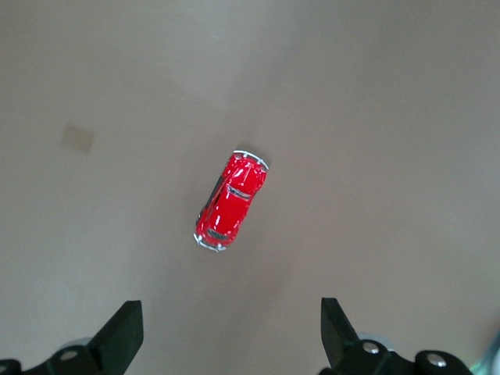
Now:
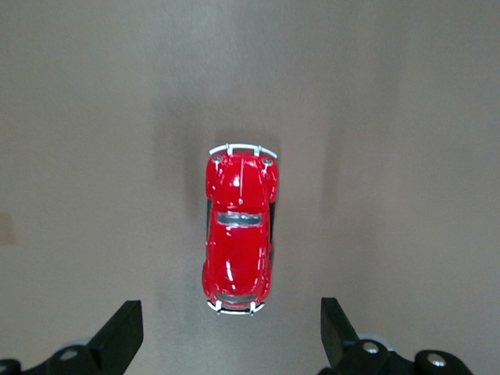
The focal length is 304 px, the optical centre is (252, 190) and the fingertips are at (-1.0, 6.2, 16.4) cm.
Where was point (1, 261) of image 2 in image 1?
[74, 158]
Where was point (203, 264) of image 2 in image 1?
[201, 209]
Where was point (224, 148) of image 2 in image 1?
[243, 152]
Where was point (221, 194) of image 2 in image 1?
[232, 176]
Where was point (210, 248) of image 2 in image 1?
[214, 203]
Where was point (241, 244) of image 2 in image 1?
[232, 207]
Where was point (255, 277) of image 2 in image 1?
[229, 230]
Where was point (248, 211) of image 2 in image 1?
[244, 191]
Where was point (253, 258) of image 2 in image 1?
[234, 219]
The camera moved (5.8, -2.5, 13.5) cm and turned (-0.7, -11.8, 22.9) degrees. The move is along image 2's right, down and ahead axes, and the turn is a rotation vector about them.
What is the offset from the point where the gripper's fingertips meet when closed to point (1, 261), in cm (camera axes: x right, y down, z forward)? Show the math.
Match in image 1: (74, 158)
Lens distortion: small
With the camera's turn undone = (74, 158) rotated by (0.7, 11.8, -22.9) degrees = (149, 211)
Shift in x = 149 - 1 = 148 px
Pixels from centre = 149 - 252 = -103 px
Depth = (focal length × move right - pixels from centre × move ahead) / shift = (304 × 5.8 - (-103) × 13.5) / 148 = (1763.2 - (-1390.5)) / 148 = 3153.7 / 148 = 21.3 cm
Right of the camera ≈ -17.8 cm
Down from the camera ≈ 5.0 cm
From the fingertips = (right, down, depth) - fingertips = (-17.8, 5.0, 21.3) - (-1.0, 6.2, 16.4) = (-16.8, -1.2, 4.9) cm
Would closing now pinch that exact spot? no
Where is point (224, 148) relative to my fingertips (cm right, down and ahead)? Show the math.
Match in image 1: (243, 152)
Lens distortion: small
With the camera's turn undone = (243, 152) rotated by (0.7, 11.8, -22.9) degrees = (289, 142)
Shift in x = 289 - 224 = 65 px
Pixels from centre = 289 - 252 = 37 px
Depth = (focal length × move right - pixels from centre × move ahead) / shift = (304 × 5.8 - 37 × 13.5) / 65 = (1763.2 - 499.5) / 65 = 1263.7 / 65 = 19.4 cm
Right of the camera = (x - centre x) × depth / focal length = (224 - 252) × 19.4 / 304 = -1.8 cm
Down from the camera = (y - centre y) × depth / focal length = (148 - 190) × 19.4 / 304 = -2.7 cm
From the fingertips = (right, down, depth) - fingertips = (-1.8, -2.7, 19.4) - (-1.0, 6.2, 16.4) = (-0.8, -8.9, 3.0) cm
Would closing now pinch that exact spot? no
